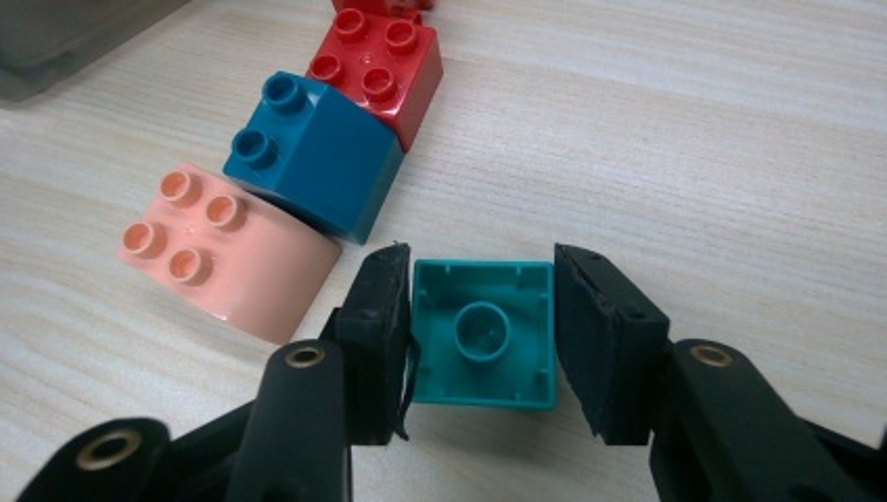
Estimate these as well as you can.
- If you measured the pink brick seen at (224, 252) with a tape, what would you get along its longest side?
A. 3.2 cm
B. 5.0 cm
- B. 5.0 cm
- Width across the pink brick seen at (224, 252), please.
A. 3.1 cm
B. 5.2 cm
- A. 3.1 cm
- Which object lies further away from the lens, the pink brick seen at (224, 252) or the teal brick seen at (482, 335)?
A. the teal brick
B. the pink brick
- B. the pink brick
